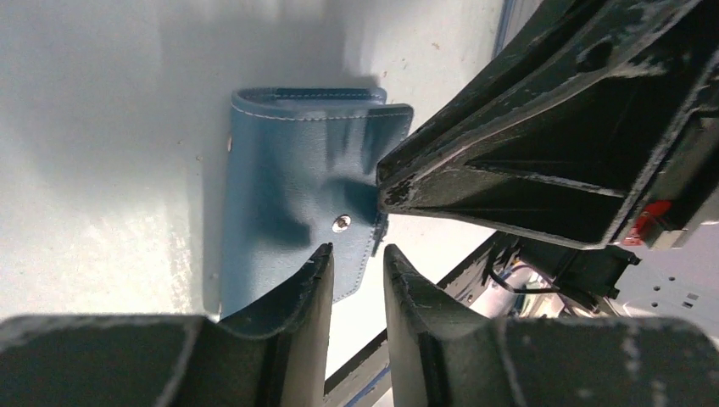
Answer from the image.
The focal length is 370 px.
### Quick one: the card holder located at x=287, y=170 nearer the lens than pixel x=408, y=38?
Yes.

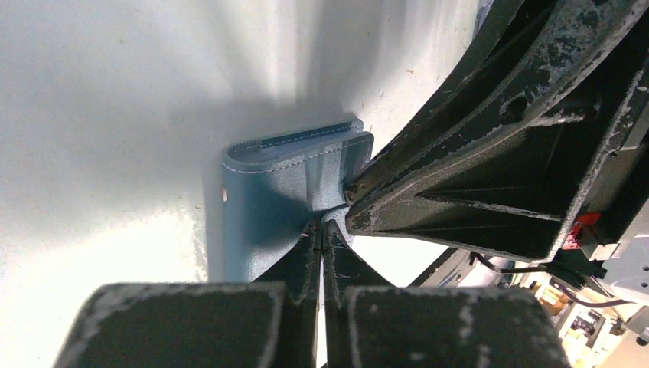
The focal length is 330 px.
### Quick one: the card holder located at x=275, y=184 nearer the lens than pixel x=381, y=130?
Yes.

